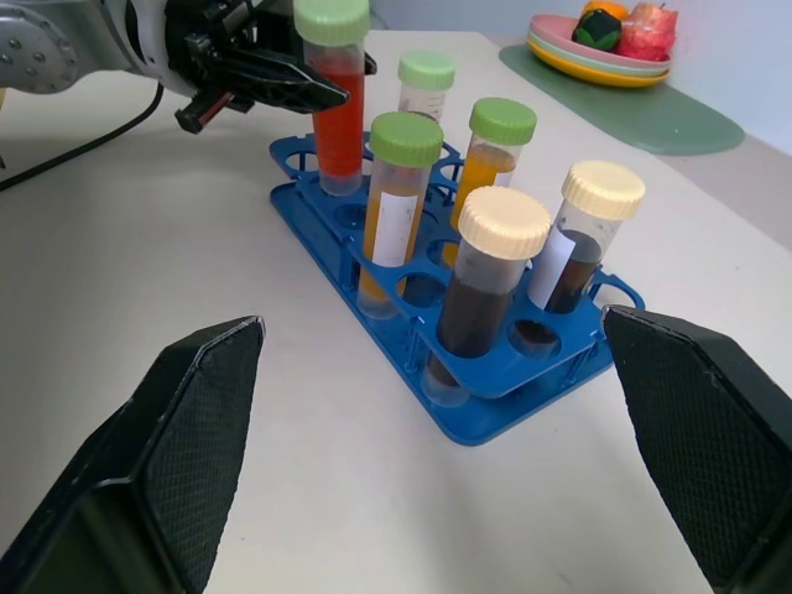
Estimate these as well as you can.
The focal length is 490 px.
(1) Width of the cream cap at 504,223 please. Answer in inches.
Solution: 1.3 inches
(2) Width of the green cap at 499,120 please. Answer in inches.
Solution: 1.3 inches
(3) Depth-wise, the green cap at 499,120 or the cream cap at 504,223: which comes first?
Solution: the cream cap
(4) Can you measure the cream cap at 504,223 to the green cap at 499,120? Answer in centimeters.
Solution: 9.3 centimeters
